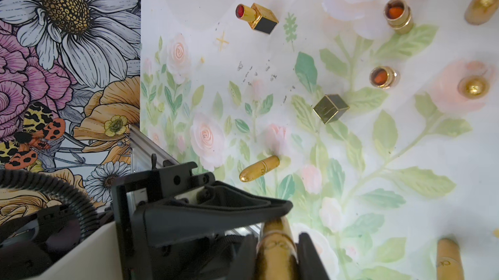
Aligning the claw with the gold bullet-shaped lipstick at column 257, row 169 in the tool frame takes 0.03 m left and 0.10 m down.
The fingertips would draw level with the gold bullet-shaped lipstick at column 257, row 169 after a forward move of 0.17 m.
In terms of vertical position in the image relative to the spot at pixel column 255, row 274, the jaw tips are further up.
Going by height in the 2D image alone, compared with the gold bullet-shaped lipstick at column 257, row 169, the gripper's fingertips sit lower.
